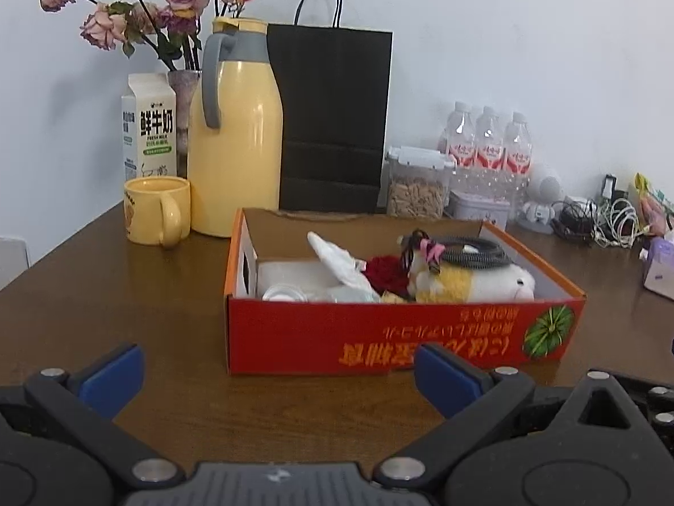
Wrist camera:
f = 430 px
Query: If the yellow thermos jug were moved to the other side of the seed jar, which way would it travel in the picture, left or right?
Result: Right
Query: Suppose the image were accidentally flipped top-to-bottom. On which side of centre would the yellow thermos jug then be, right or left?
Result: Left
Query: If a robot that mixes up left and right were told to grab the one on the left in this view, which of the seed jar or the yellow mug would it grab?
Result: The seed jar
